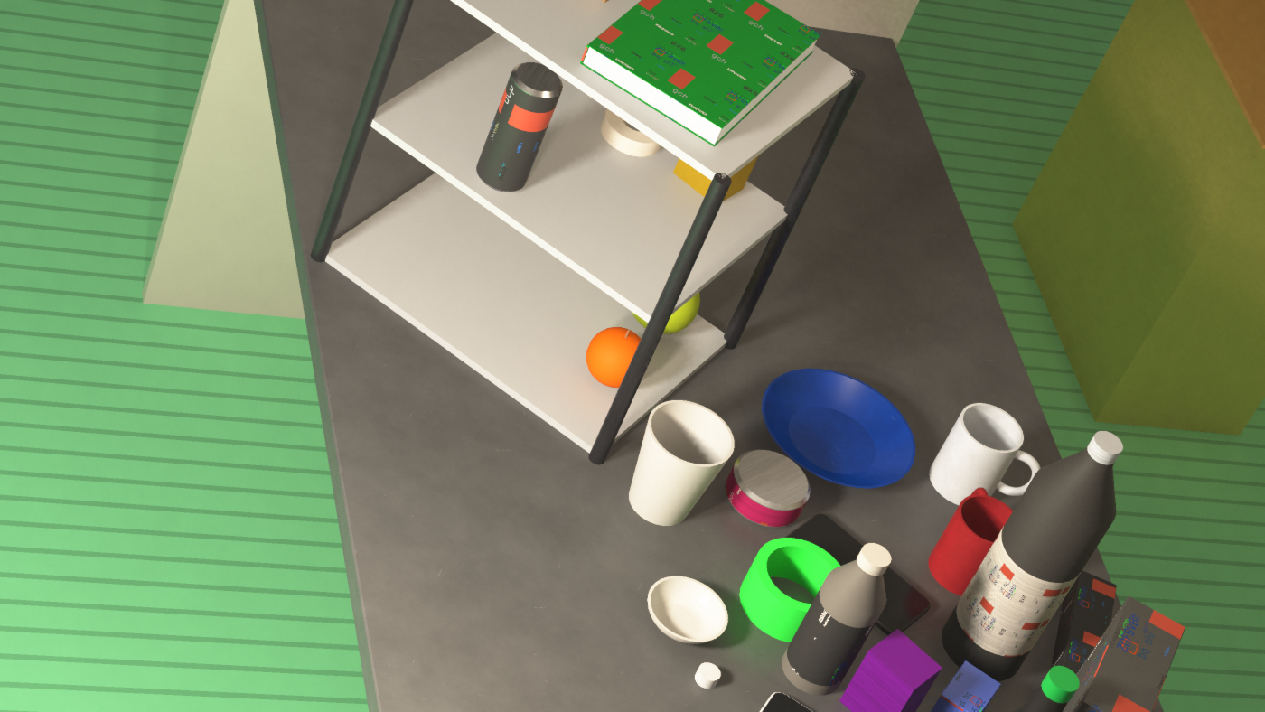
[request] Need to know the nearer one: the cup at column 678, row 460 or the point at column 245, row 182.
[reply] The cup at column 678, row 460
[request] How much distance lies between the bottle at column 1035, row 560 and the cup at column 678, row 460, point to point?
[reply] About 0.36 metres
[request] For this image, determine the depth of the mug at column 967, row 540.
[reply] About 2.90 metres
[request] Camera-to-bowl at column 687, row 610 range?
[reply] About 2.80 metres
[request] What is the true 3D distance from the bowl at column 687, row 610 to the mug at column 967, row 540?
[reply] About 0.32 metres
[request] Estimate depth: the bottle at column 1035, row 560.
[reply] About 2.76 metres
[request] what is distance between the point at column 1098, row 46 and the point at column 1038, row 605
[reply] About 2.37 metres
